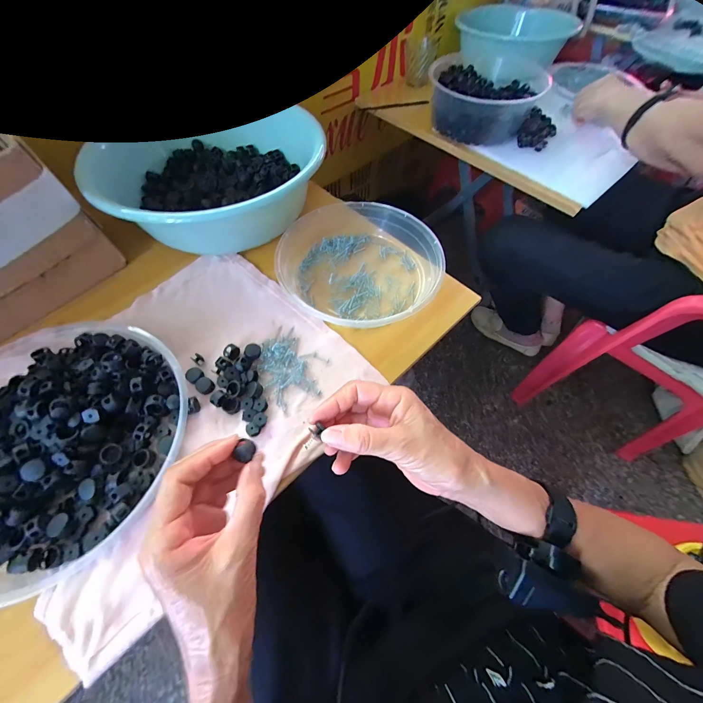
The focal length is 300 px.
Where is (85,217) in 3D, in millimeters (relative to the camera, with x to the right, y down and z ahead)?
(-304, -153, 342)

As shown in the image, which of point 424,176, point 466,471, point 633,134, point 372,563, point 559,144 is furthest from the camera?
point 424,176

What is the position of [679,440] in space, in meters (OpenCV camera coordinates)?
(0.836, 0.225, 0.761)

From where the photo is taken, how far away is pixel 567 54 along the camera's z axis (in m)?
1.035

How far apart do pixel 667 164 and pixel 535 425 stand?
638mm

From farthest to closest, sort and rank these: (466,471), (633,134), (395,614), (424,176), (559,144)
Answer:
(424,176), (559,144), (633,134), (395,614), (466,471)

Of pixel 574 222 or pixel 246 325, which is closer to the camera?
pixel 246 325

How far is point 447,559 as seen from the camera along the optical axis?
1.082ft

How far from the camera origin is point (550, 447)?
2.717ft

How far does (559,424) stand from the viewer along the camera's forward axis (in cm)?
85.8

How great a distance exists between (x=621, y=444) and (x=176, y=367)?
3.447 ft

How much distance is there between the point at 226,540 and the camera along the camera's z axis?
0.189 m

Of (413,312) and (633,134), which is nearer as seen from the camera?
(413,312)

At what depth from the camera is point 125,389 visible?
28.8 centimetres

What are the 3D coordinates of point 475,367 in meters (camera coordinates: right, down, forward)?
(0.385, 0.051, 0.928)

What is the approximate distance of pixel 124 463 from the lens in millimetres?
278

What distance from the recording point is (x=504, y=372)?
0.924 meters

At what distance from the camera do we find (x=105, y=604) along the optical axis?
229mm

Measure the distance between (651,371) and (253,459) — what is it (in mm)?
774

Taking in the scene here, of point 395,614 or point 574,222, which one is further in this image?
point 574,222

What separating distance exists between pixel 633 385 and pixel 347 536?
36.96 inches

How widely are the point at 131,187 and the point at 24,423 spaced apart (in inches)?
13.23

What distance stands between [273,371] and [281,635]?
0.937 ft
